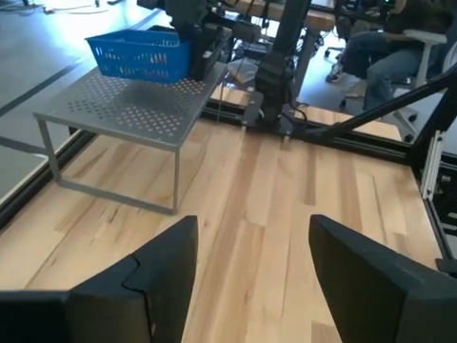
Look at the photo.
How far off is the blue basket at (137, 55) from whoever took this picture?
[1] 206mm
[2] 445mm
2
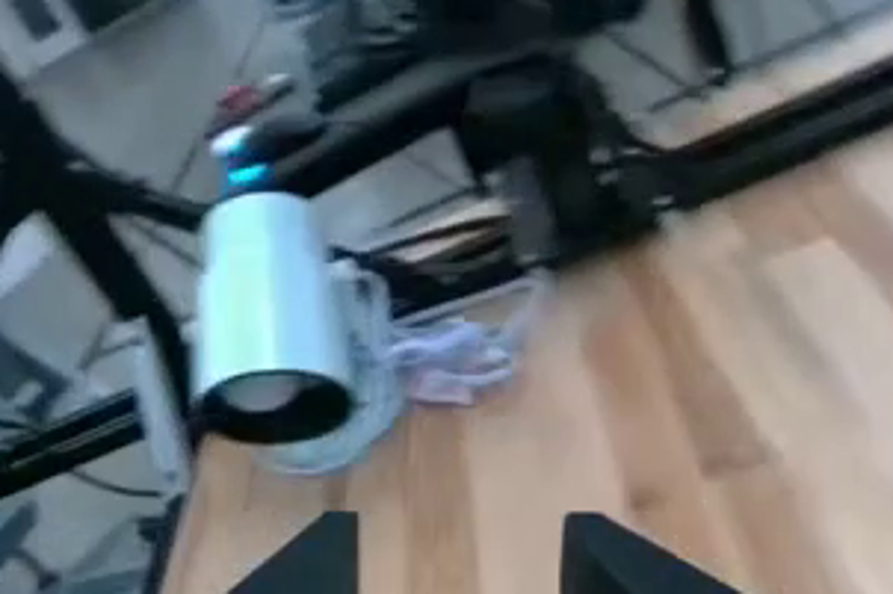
How far off is the white cylinder at (273, 341) from whoever took this picture?
[1] 870mm
[2] 614mm
2
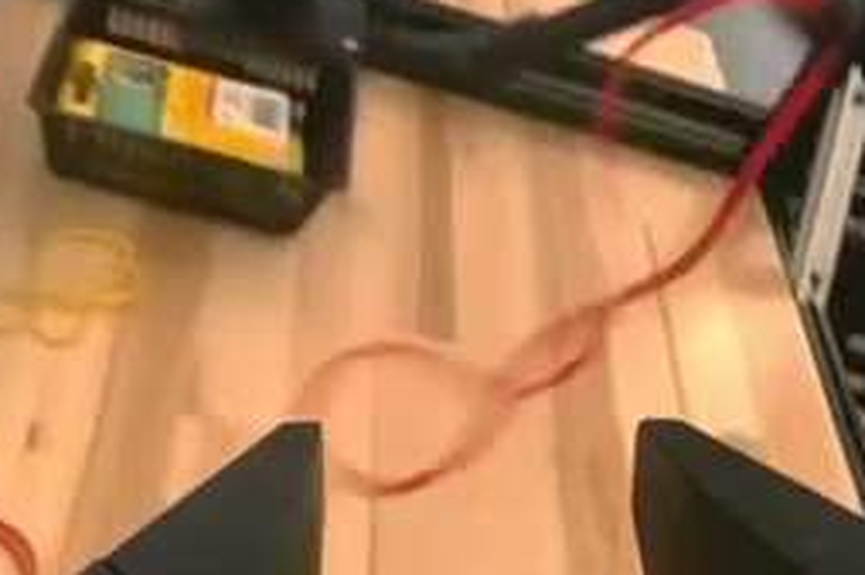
How far off is the black basket at (107, 158) from whoever took this picture?
[1] 987mm
[2] 294mm
[3] 160mm
[4] 538mm
4
